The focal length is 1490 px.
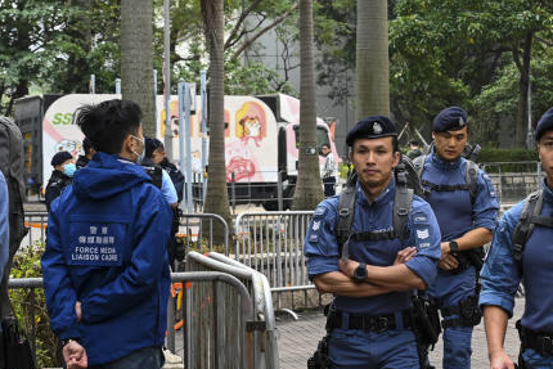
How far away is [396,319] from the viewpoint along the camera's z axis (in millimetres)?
6428

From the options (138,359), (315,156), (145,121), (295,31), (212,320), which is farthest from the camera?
(295,31)

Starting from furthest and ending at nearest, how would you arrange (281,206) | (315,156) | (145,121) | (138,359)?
(281,206), (315,156), (145,121), (138,359)

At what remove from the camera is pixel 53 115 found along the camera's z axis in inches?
1450

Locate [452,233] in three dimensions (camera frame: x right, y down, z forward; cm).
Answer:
(107, 30, 905)

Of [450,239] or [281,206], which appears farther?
[281,206]

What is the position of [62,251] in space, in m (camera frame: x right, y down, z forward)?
(-0.87, 0.27, 6.07)

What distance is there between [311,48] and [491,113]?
31.2m

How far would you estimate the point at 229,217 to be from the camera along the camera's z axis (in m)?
22.6

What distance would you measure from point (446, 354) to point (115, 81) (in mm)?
31900

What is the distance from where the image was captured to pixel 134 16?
14469 mm

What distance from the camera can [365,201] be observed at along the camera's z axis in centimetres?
669

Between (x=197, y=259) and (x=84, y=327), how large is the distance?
2.88 metres

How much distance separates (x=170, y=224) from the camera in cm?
605

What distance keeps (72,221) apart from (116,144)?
0.36m

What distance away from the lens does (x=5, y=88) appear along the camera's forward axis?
144 feet

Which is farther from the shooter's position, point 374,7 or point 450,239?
point 374,7

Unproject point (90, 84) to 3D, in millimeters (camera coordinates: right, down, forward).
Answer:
(-4834, -2603, 39300)

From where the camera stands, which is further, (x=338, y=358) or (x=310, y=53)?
(x=310, y=53)

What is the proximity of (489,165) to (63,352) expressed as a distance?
4233 centimetres

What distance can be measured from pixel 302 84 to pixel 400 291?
59.9 feet

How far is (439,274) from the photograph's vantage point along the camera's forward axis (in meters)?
8.96

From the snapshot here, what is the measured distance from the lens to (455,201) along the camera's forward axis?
9.06 meters
